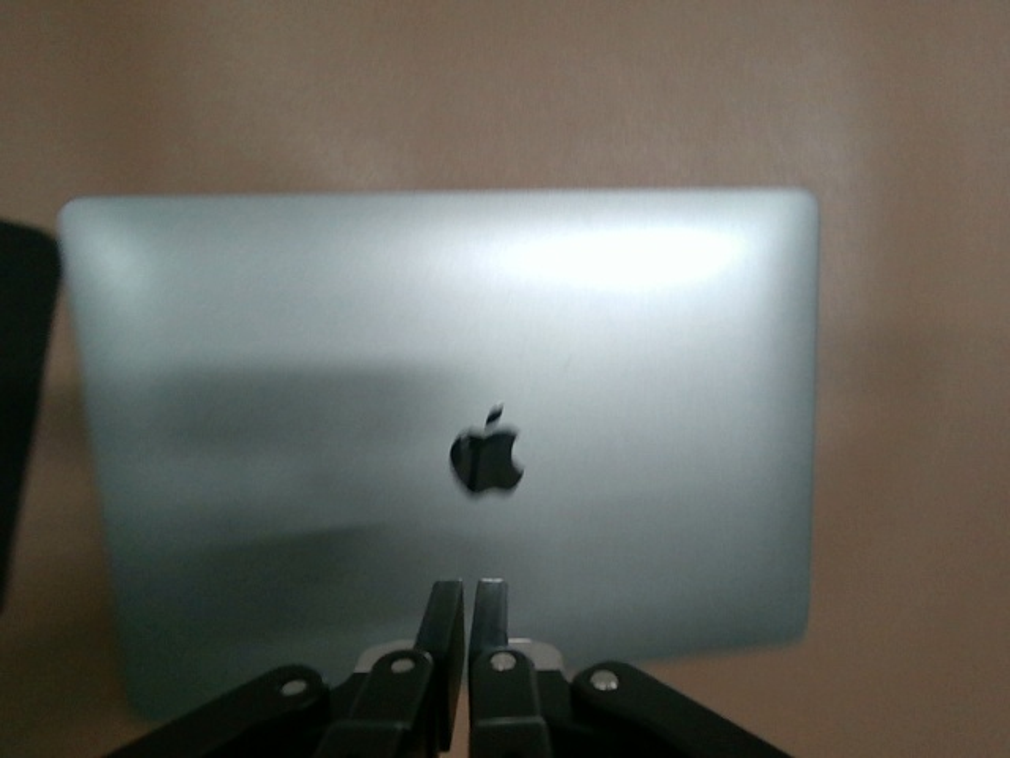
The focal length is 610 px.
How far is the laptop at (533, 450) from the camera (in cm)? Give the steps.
True span ≈ 30.3 cm
Edges: (95, 457), (812, 446)
Span in the image = √((812 - 95)² + (457 - 446)²) = 717 px
Distance = focal length × true span / span in the image = 610 × 30.3 / 717 = 25.8 cm
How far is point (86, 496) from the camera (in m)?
0.242
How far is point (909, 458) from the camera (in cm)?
29.5
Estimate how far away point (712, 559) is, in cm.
28.0
